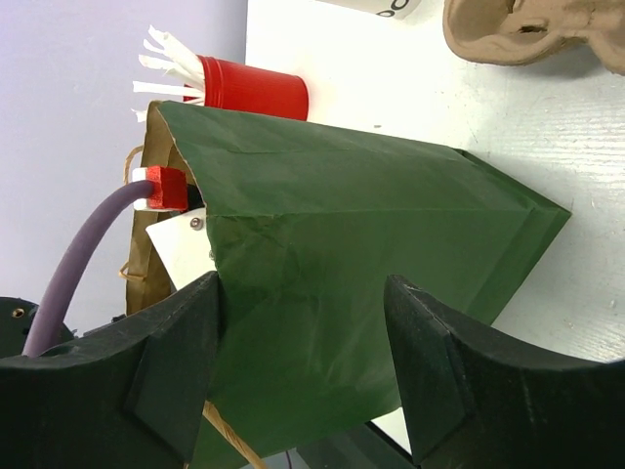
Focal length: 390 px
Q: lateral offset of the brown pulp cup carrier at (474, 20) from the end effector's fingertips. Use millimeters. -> 128 mm to the right
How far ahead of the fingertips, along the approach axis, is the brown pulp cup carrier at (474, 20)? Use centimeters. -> 23.1 cm
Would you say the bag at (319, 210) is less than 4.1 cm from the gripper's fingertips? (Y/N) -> Y
